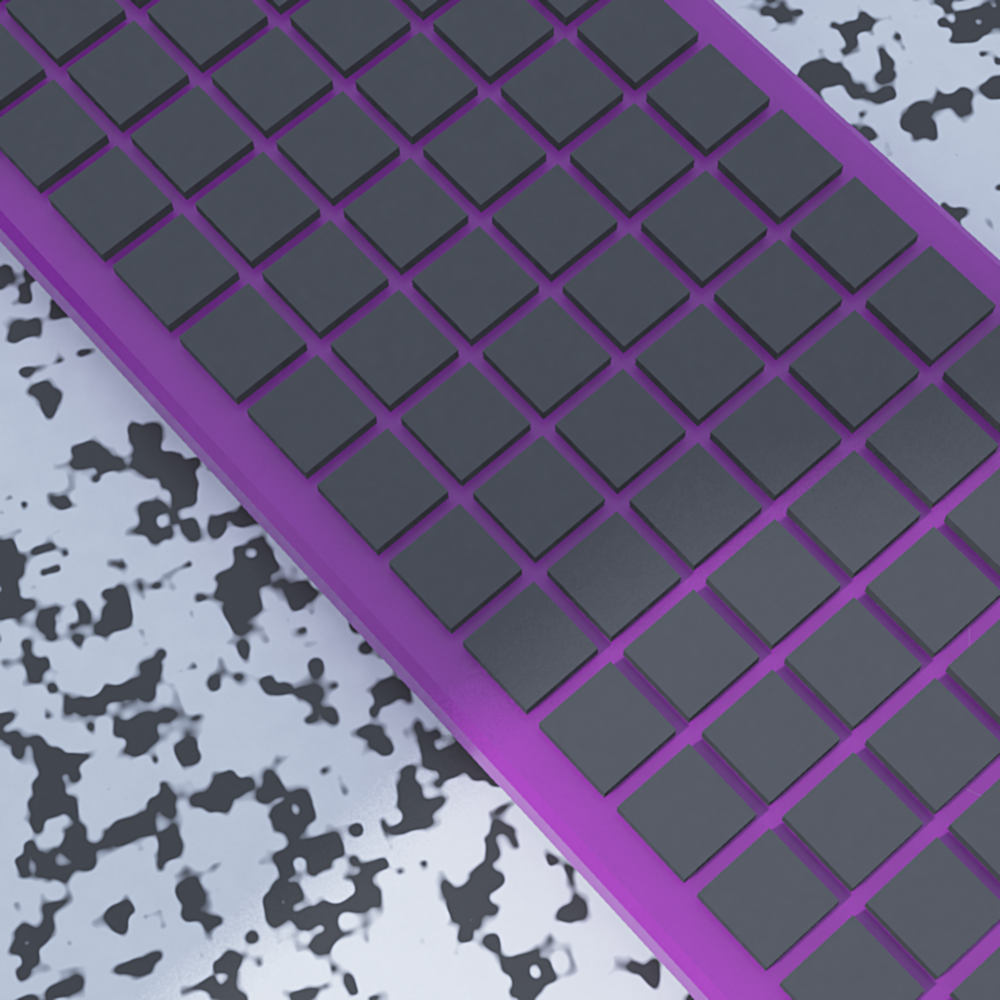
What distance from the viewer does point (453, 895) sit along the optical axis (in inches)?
15.47

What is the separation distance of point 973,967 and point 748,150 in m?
0.151

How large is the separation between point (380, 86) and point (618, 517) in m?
0.095

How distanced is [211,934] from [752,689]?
0.099 meters

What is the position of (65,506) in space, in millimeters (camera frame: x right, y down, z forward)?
(-78, 1, 421)

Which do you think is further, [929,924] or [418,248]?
[418,248]

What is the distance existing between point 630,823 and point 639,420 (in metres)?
0.071

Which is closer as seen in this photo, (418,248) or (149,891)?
(149,891)

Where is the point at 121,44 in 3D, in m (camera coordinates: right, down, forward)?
(-0.070, -0.085, 0.437)

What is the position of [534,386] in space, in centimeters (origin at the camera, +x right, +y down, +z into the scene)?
(0.6, -2.0, 40.9)

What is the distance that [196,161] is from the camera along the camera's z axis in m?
0.427

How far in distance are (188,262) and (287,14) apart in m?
0.056

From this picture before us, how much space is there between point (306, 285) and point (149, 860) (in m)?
0.104

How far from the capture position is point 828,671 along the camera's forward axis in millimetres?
389

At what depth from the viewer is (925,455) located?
403 mm

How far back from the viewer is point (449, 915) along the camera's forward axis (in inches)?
15.43

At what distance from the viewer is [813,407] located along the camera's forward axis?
410 millimetres

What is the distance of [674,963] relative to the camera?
0.377 m

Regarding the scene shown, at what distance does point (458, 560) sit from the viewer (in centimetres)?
39.7

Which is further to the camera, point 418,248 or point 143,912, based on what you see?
point 418,248

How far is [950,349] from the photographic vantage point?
41.3 cm
